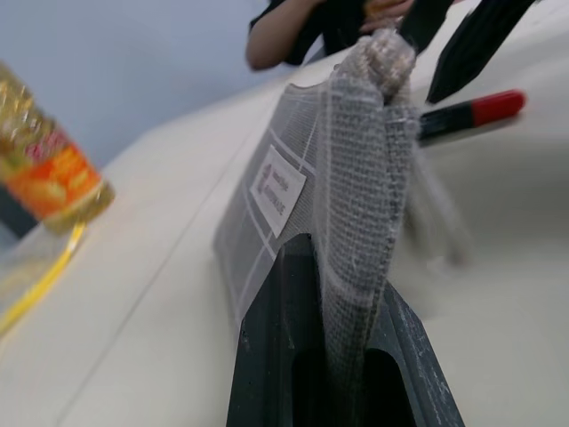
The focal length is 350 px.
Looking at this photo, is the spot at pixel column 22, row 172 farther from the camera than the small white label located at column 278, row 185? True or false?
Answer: true
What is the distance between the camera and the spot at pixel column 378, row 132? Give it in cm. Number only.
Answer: 5.8
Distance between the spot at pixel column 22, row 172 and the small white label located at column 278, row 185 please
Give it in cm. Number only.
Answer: 42.2
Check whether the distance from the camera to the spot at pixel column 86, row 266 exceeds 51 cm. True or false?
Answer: false
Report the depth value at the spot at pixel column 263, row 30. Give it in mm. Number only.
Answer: 776
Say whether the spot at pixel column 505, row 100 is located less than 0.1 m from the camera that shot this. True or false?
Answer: false
